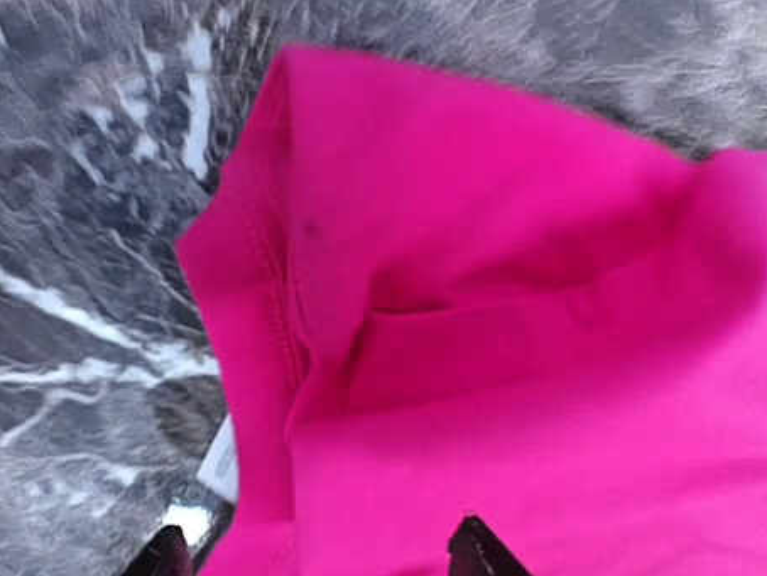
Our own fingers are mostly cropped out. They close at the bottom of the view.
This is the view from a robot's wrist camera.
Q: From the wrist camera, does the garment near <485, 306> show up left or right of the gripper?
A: right
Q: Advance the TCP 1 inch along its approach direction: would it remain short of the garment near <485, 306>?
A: yes
